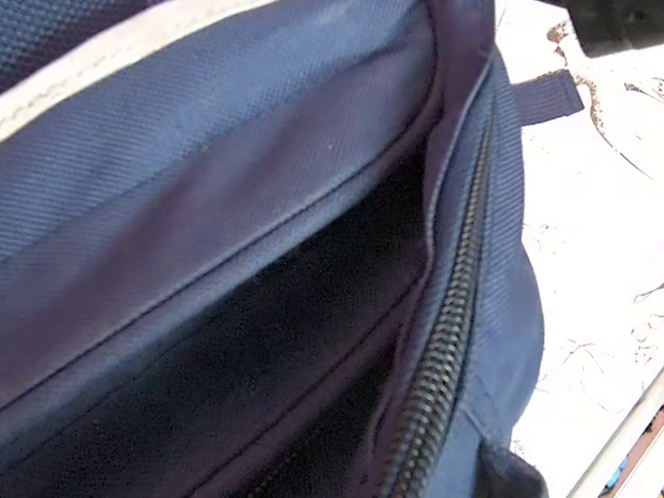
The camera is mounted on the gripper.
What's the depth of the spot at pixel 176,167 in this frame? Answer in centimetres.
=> 12.3
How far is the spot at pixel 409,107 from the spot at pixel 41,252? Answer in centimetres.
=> 8.4
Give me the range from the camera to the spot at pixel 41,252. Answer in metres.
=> 0.112
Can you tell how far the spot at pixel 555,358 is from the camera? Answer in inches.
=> 12.0
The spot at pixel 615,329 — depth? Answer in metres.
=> 0.325
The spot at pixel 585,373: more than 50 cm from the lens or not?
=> No
